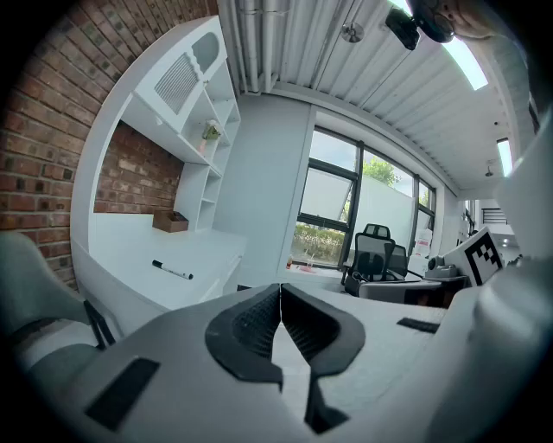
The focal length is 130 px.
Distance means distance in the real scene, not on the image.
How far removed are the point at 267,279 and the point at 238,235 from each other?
71.8cm

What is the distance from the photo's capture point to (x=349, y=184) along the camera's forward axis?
198.2 centimetres

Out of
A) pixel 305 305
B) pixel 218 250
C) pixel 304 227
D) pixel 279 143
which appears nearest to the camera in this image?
pixel 305 305

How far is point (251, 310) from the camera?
0.063 metres

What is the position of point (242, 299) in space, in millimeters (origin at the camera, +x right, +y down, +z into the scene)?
(-22, 49, 72)

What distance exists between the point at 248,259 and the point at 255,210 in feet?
1.897

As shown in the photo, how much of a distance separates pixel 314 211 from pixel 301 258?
2.376ft

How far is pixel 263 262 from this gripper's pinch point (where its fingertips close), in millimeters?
1484

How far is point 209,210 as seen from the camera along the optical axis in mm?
1125

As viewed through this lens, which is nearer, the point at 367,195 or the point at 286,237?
the point at 286,237

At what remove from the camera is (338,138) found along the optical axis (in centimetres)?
193.8

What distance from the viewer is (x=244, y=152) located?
1464mm

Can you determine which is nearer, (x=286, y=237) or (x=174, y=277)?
(x=174, y=277)

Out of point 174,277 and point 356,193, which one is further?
point 356,193

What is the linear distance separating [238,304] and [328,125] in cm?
252.0

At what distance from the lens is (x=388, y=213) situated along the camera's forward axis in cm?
205.1

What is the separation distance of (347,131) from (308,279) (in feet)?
7.928

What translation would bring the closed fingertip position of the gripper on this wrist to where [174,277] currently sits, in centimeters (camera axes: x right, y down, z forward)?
(-29.5, 10.7, 18.3)

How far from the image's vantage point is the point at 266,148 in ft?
4.911

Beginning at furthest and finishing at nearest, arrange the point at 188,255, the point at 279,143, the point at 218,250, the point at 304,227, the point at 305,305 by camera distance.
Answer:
the point at 304,227, the point at 279,143, the point at 218,250, the point at 188,255, the point at 305,305

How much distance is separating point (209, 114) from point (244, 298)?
1098mm

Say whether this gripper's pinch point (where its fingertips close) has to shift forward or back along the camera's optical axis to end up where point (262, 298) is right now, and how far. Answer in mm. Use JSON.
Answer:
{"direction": "back", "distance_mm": 32}

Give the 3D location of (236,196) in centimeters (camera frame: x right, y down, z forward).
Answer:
(-47.8, -27.0, 146.0)

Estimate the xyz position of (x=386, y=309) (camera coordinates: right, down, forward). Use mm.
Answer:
(56, 46, 47)

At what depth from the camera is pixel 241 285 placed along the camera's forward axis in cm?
148.1

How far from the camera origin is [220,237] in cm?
94.8

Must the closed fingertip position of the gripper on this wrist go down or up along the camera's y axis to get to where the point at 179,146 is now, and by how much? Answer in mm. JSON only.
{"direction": "up", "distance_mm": 474}
